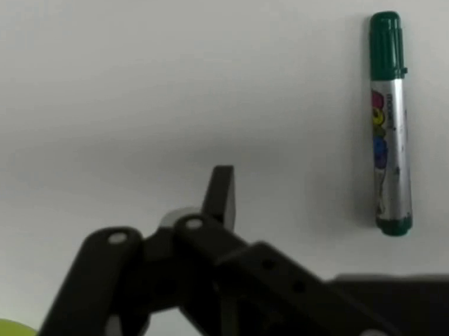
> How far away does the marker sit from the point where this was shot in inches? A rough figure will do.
9 inches
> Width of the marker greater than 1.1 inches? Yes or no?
no
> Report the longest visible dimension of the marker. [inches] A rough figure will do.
5 inches
